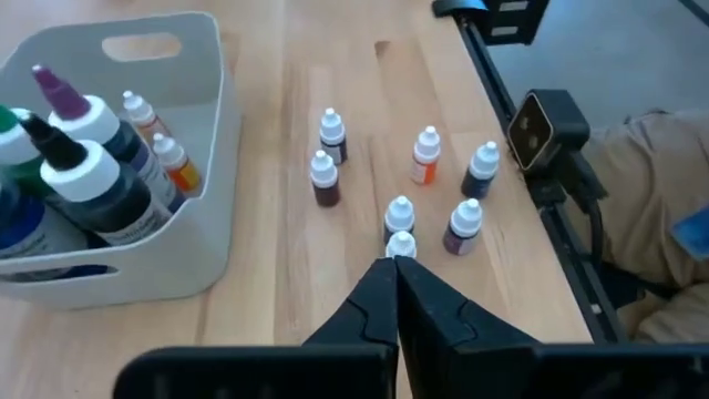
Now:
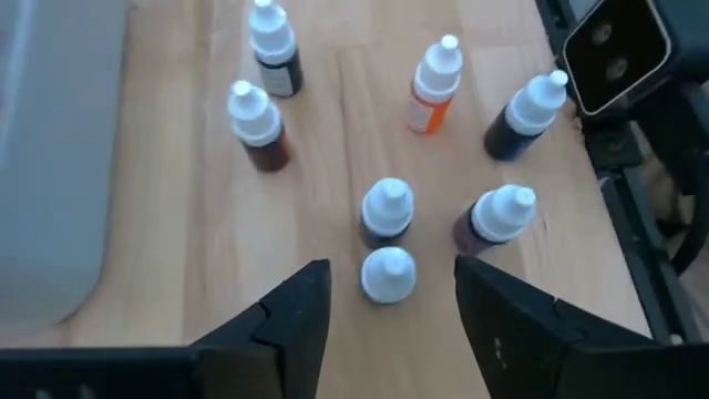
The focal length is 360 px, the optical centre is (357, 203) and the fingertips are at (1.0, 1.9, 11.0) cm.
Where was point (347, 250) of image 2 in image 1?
[377, 252]
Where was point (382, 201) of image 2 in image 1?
[396, 207]
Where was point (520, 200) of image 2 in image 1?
[471, 205]
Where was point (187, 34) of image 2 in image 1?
[276, 131]
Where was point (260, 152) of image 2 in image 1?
[323, 193]
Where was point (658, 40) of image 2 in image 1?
[547, 126]
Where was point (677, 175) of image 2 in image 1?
[577, 202]
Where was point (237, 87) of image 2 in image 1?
[318, 153]
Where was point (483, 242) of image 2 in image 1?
[459, 238]
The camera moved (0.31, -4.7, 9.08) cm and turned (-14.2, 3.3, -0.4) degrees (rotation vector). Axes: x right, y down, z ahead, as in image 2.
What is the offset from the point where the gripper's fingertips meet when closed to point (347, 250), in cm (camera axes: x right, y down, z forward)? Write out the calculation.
Match in image 1: (377, 252)
Lens distortion: small
With the camera's turn undone = (377, 252) rotated by (14.2, -3.3, 0.4) degrees = (356, 162)
Disparity in y = 162 - 250 = -88 px
Pixels from centre = 162 - 203 = -41 px
Depth = (focal length * move down - pixels from centre * move ahead) / disparity = (360 * (-4.7) - (-41) * 9.08) / (-88) = (-1692 - (-372.28)) / (-88) = -1319.72 / (-88) = 15.0 cm
Right of the camera = (x - centre x) * depth / focal length = (347 - 357) * 15.0 / 360 = -0.4 cm
Down from the camera = (y - centre y) * depth / focal length = (250 - 203) * 15.0 / 360 = 2.0 cm
From the fingertips = (right, down, depth) - fingertips = (-0.4, 2.0, 15.0) - (1.0, 1.9, 11.0) = (-1.4, 0.1, 4.0) cm
Would the fingertips close on that exact spot? no
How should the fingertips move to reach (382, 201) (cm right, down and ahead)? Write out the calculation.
Match in image 1: (396, 207)
Lens distortion: small
With the camera's turn undone = (396, 207) rotated by (14.2, -3.3, 0.4) degrees = (376, 117)
Disparity in y = 117 - 201 = -84 px
Pixels from centre = 117 - 203 = -86 px
Depth = (focal length * move down - pixels from centre * move ahead) / disparity = (360 * (-4.7) - (-86) * 9.08) / (-84) = (-1692 - (-780.88)) / (-84) = -911.12 / (-84) = 10.8 cm
Right of the camera = (x - centre x) * depth / focal length = (382 - 357) * 10.8 / 360 = 0.8 cm
Down from the camera = (y - centre y) * depth / focal length = (201 - 203) * 10.8 / 360 = -0.1 cm
From the fingertips = (right, down, depth) - fingertips = (0.8, -0.1, 10.8) - (1.0, 1.9, 11.0) = (-0.2, -2.0, -0.2) cm
Would the fingertips close on that exact spot? no
